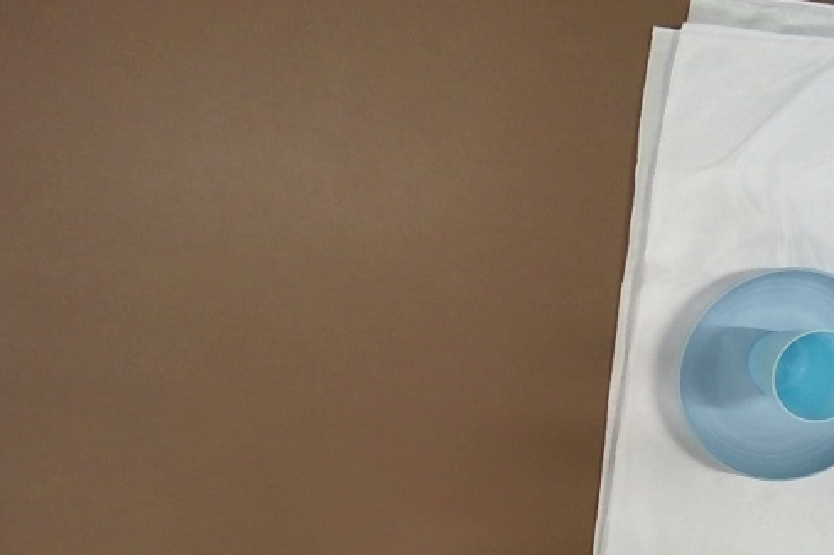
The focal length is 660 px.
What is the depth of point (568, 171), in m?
0.590
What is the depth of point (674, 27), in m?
0.568
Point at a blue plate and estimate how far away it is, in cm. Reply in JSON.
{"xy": [740, 425], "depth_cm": 61.8}
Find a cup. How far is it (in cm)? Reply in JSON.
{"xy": [814, 370], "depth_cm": 57.7}
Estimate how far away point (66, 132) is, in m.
0.593
